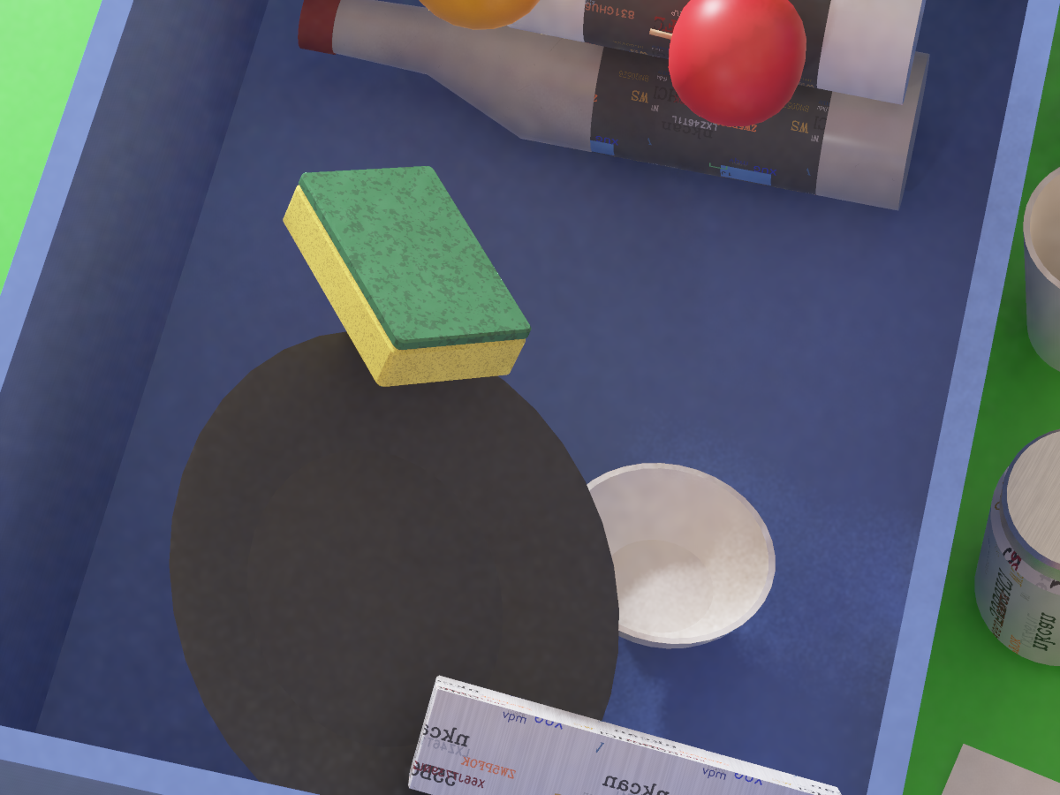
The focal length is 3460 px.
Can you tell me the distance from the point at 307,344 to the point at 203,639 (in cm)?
13.8

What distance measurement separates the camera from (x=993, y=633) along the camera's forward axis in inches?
61.90

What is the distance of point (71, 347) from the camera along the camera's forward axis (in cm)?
149.4

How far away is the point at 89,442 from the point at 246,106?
23.2 centimetres

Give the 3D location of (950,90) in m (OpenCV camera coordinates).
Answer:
(0.207, -0.152, 1.706)

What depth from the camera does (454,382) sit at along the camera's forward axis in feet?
4.895

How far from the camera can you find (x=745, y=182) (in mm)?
1685

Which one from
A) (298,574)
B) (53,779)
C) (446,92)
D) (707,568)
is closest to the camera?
(53,779)

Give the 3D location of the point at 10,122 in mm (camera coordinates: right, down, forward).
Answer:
(-258, -136, 1714)

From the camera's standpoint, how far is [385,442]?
1.481m

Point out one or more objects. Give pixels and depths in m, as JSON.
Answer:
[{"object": "plate", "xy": [381, 565], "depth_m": 1.467}, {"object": "bowl", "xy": [682, 554], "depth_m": 1.567}]

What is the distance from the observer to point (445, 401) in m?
1.492

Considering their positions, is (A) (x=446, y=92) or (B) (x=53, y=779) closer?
(B) (x=53, y=779)

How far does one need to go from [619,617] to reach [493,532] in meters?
0.079

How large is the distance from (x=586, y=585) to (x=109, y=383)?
24.2 centimetres

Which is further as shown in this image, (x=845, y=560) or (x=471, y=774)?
(x=845, y=560)

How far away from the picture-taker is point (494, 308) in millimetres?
1460

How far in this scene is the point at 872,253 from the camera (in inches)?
65.59
